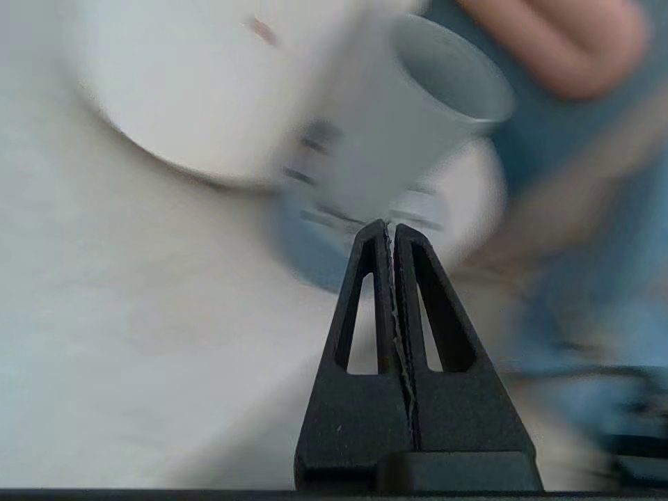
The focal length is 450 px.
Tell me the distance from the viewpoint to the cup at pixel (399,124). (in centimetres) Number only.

23.3

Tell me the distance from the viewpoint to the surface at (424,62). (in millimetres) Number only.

272

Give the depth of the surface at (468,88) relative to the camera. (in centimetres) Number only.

26.5

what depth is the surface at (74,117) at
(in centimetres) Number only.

33.0

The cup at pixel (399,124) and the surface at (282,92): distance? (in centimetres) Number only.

8.3

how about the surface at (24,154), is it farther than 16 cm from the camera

Yes

